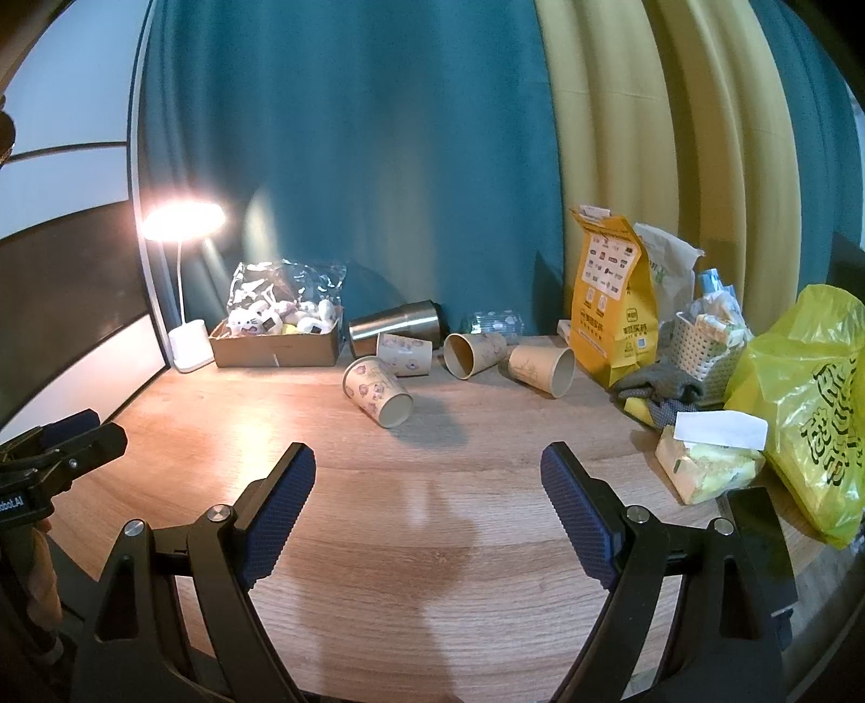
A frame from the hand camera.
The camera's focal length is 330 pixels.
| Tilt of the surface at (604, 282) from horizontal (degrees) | 78° |
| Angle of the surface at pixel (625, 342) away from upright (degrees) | 9° |
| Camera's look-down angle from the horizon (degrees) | 26° |
